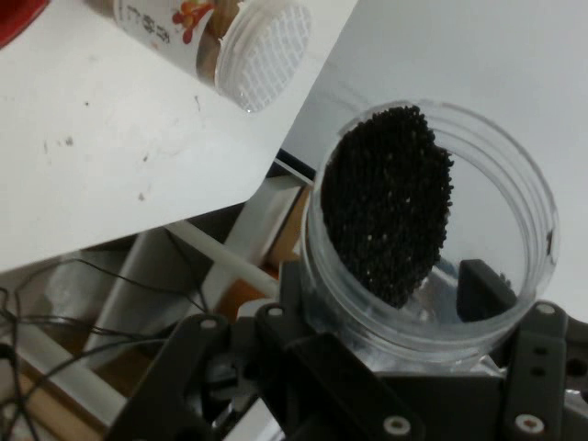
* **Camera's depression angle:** 13 degrees
